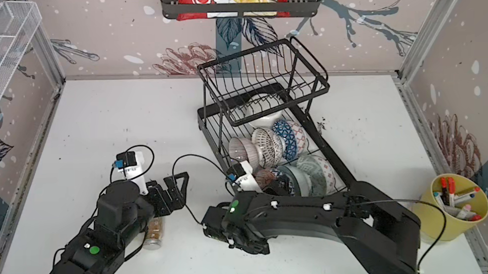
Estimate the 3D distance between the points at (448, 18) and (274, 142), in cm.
64.3
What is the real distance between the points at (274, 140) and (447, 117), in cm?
54.2
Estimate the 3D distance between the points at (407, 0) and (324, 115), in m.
0.41
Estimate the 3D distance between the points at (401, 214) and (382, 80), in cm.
81.5
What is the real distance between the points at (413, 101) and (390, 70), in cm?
13.4
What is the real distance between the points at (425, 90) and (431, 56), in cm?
10.8
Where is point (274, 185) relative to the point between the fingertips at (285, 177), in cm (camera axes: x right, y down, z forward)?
-4.1, -0.1, -9.3
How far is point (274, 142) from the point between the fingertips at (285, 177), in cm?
11.2
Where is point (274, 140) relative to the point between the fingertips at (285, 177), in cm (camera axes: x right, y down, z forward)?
-0.9, -7.8, 9.0
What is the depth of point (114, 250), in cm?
62.0
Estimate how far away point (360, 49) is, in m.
1.21
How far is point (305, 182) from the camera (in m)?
0.89
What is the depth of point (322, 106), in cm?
114.8
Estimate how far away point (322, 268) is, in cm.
83.6
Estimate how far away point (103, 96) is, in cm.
121.2
